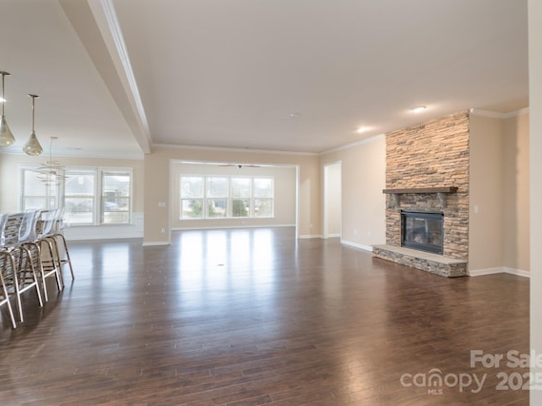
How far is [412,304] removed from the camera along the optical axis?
137 inches

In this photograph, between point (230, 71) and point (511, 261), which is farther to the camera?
point (511, 261)

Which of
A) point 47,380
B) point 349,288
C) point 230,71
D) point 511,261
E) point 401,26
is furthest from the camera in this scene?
point 511,261

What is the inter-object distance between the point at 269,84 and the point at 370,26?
4.87 feet

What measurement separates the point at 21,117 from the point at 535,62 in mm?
6767

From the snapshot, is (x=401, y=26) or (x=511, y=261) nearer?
(x=401, y=26)

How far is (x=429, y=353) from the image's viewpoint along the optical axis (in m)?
2.40

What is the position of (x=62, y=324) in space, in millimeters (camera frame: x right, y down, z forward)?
(-2126, 1242, 2823)

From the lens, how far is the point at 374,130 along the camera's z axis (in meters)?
6.20

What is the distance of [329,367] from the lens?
218 centimetres

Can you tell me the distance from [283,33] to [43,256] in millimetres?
4799

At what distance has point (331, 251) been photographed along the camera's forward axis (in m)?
6.92

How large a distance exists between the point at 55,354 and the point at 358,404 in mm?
2381

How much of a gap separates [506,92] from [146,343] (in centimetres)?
537

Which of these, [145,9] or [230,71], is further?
[230,71]

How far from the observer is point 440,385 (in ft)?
6.63

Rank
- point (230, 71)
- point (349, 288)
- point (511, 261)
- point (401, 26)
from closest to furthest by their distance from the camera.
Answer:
point (401, 26) < point (230, 71) < point (349, 288) < point (511, 261)

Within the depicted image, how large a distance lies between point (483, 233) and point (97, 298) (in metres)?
6.10

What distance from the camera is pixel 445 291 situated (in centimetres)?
402

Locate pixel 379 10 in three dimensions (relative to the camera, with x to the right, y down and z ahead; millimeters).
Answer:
(851, -1512, 2249)

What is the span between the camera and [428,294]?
3.88m

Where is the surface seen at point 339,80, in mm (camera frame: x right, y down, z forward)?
(846, -1524, 3536)

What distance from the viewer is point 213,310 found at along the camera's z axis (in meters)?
3.25
